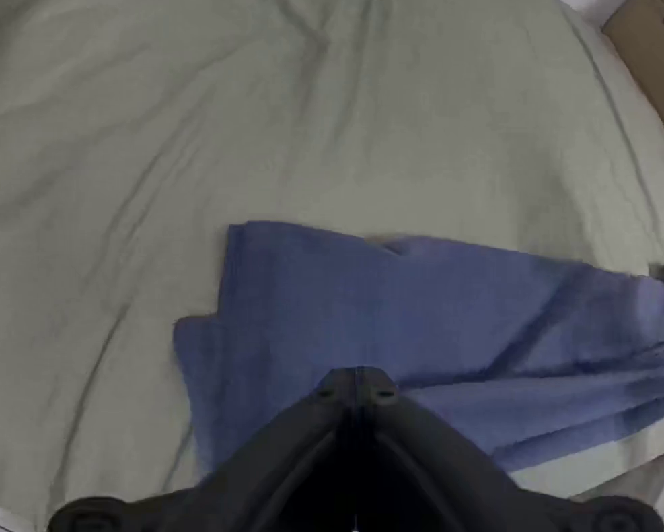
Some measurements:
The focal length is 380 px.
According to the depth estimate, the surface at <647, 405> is 283 millimeters from the camera.
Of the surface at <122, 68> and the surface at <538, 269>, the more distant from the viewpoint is the surface at <538, 269>.
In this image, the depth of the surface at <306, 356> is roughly 207 millimeters.
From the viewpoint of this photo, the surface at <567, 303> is 293 millimeters away.
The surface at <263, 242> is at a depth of 226 millimeters.
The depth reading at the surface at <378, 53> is 348 millimeters.
